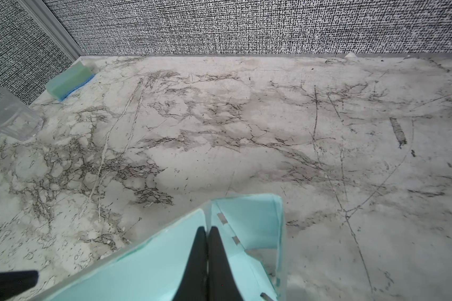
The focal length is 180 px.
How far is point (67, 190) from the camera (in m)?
0.309
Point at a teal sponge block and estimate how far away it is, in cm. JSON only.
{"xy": [78, 74], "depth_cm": 47.7}
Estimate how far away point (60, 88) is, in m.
0.464
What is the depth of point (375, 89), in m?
0.273
